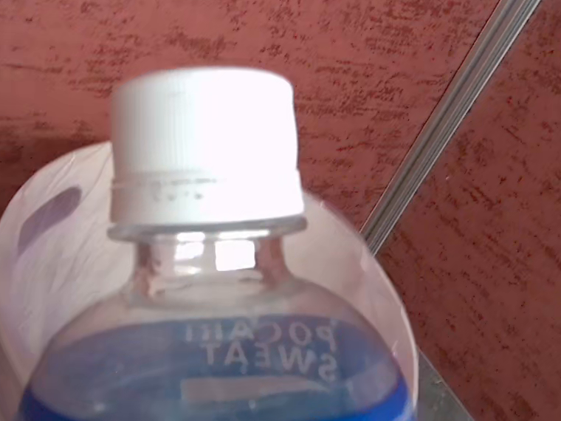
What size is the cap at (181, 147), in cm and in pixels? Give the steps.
True size ≈ 2.9 cm
Edge pixels: (113, 151), (297, 141)
Size in the image = sqrt((297 - 113)^2 + (151 - 141)^2) = 184 px
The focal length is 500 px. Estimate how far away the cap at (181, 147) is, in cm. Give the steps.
Distance = focal length * true size / size in the image = 500 * 2.9 / 184 = 7.9 cm
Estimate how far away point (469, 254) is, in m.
0.78
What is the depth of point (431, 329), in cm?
83.7
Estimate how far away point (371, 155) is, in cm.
78.3
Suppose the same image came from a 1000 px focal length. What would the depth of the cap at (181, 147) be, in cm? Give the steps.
Distance = focal length * true size / size in the image = 1000 * 2.9 / 184 = 15.8 cm
